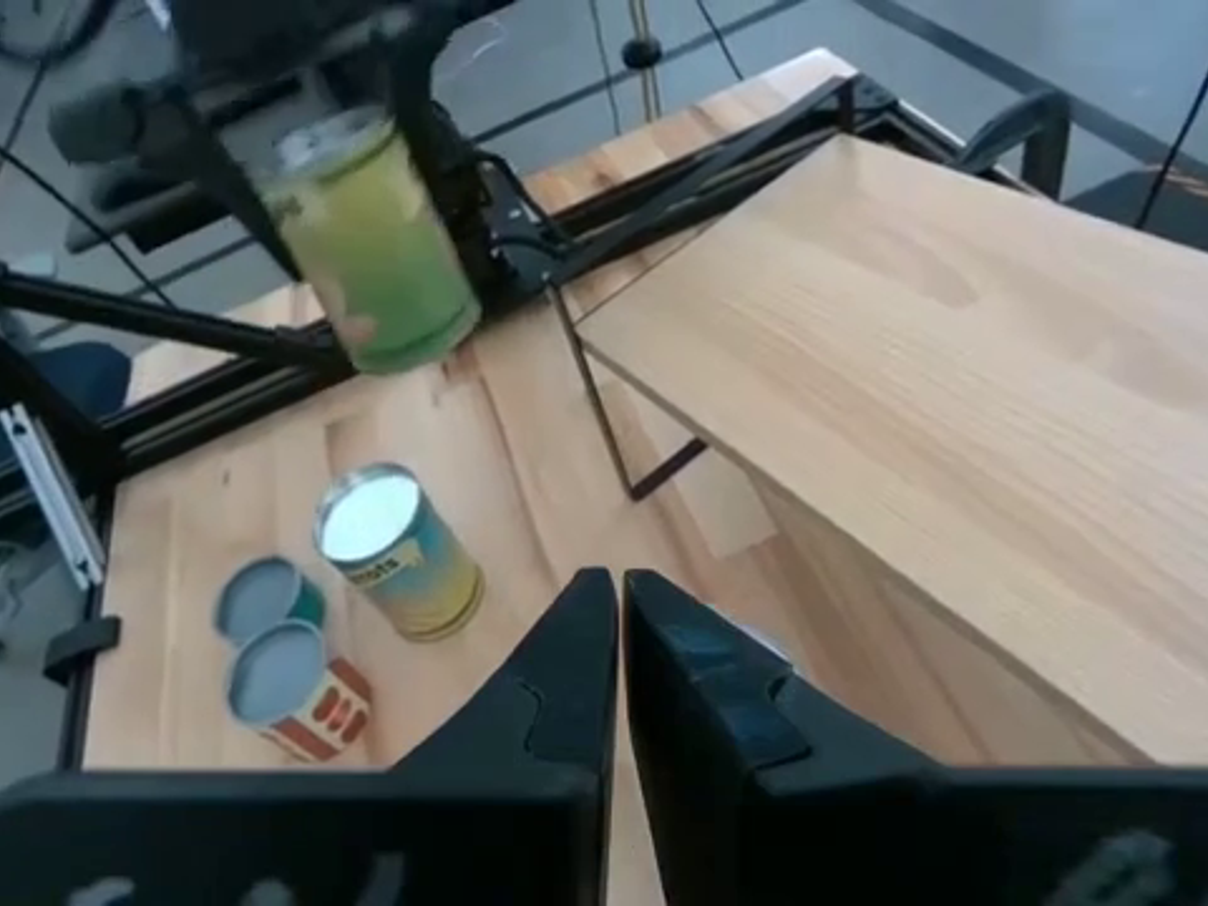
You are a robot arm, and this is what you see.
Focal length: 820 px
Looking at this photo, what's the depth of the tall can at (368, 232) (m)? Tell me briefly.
The tall can at (368, 232) lies at roughly 0.331 m from the camera.
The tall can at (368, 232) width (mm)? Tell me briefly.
A gripper closing on the tall can at (368, 232) needs an opening of about 66 mm.
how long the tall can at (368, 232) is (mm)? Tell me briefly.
Taking its longest dimension, the tall can at (368, 232) measures about 106 mm.
